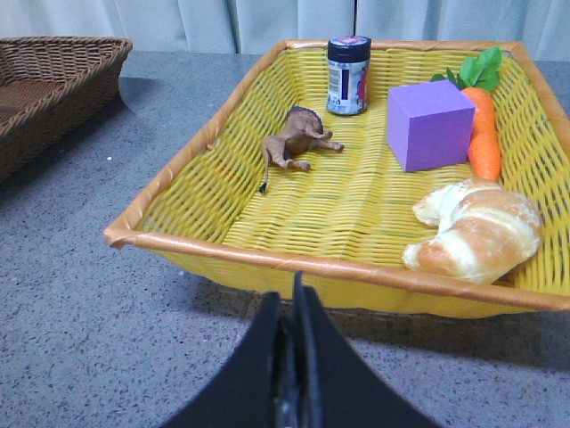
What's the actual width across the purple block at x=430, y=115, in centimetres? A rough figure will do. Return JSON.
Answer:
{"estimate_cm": 8}
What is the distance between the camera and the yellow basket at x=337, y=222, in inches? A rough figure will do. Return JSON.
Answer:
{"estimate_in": 14}
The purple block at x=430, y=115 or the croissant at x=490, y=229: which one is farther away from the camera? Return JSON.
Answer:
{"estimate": "purple block"}
